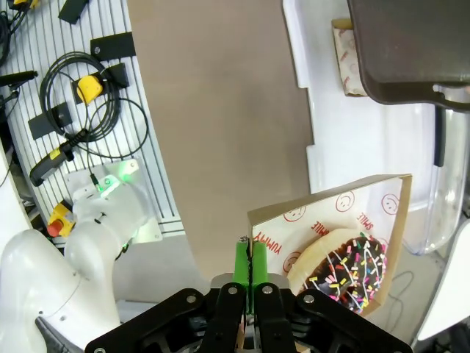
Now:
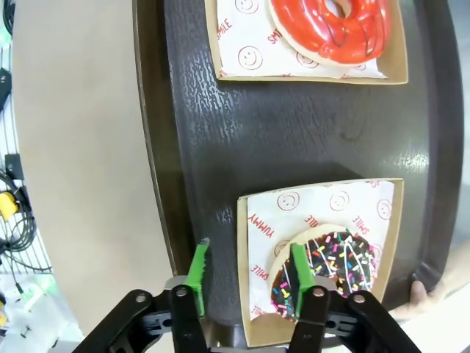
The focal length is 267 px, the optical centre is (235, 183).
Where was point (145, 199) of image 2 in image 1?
[264, 39]
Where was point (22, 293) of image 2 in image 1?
[97, 184]
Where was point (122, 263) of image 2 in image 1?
[235, 106]
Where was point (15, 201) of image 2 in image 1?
[101, 80]
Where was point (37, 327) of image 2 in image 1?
[114, 213]
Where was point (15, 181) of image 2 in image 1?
[102, 62]
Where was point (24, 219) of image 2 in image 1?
[108, 102]
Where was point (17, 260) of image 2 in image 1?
[93, 151]
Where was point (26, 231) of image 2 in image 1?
[108, 116]
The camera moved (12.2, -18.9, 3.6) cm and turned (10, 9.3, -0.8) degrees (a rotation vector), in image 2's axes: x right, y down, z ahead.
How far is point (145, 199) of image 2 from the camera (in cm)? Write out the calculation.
In image 1: (264, 39)
Lens distortion: too large to triangulate
Estimated depth ≈ 39.4 cm
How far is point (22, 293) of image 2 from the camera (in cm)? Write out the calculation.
In image 1: (97, 184)
Lens distortion: too large to triangulate
Estimated depth ≈ 49.2 cm
